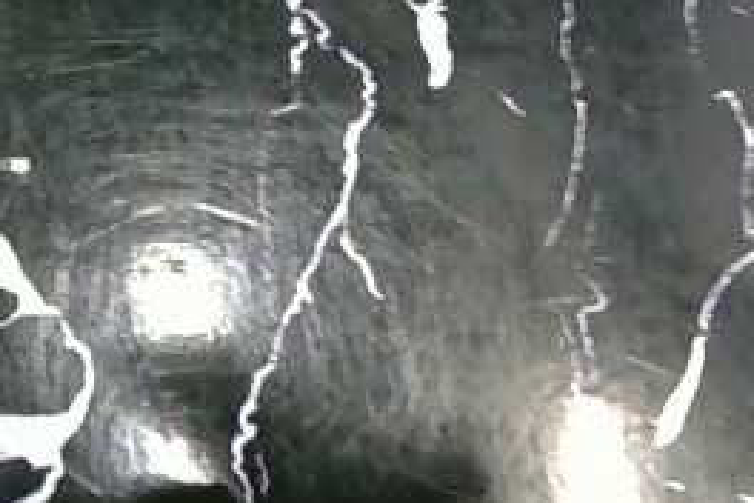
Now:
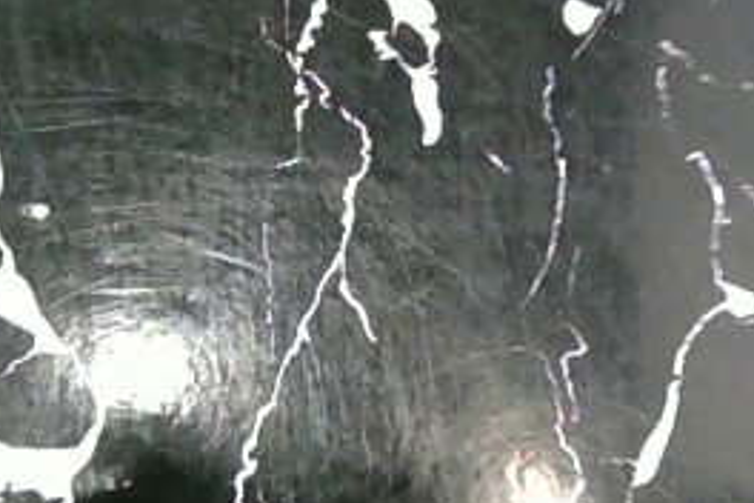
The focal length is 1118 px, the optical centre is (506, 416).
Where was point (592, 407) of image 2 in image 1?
[611, 364]
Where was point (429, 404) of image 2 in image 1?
[438, 363]
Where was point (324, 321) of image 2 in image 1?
[325, 277]
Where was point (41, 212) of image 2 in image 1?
[21, 166]
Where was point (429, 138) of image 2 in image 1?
[437, 80]
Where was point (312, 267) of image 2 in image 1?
[312, 220]
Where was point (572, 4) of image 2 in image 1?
out of view
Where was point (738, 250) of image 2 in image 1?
out of view
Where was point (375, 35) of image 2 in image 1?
out of view
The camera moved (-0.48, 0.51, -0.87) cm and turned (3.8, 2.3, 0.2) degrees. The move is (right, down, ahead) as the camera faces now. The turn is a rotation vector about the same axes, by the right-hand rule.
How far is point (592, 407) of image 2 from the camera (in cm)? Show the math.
In image 1: (611, 364)
Lens distortion: small
Without the rotation = (611, 364) rotated by (-3.8, -2.3, -0.2) degrees = (566, 438)
Disparity in y = 438 − 407 = 31 px
Pixels from centre = 438 − 416 = 22 px
Depth = (focal length × move down − pixels from centre × move ahead) ÷ disparity = (1118 × 0.51 − 22 × (-0.87)) ÷ 31 = (570.18 − (-19.14)) ÷ 31 = 589.32 ÷ 31 = 19.0 cm
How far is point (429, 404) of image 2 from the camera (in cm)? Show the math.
In image 1: (438, 363)
Lens distortion: small
Without the rotation = (438, 363) rotated by (-3.8, -2.3, -0.2) degrees = (393, 437)
Disparity in x = 393 − 429 = -36 px
Pixels from centre = 393 − 506 = -113 px
Depth = (focal length × move right − pixels from centre × move ahead) ÷ disparity = (1118 × (-0.48) − (-113) × (-0.87)) ÷ (-36) = (-536.64 − 98.31) ÷ (-36) = -634.95 ÷ (-36) = 17.6 cm
